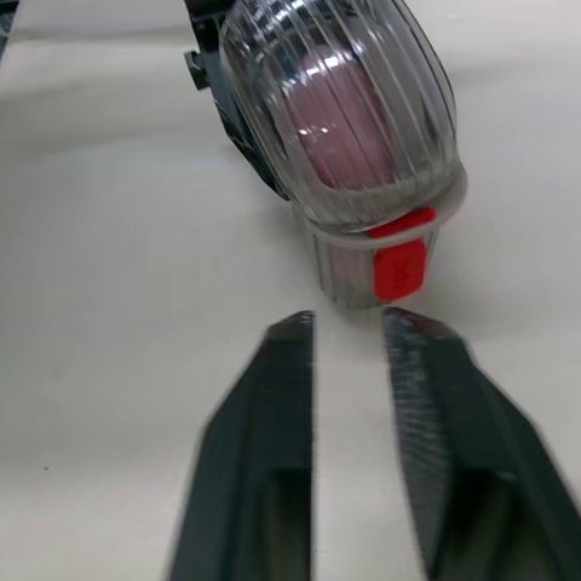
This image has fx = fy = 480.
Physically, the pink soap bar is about 3.5 cm in length.
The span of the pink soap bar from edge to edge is 2.2 cm.
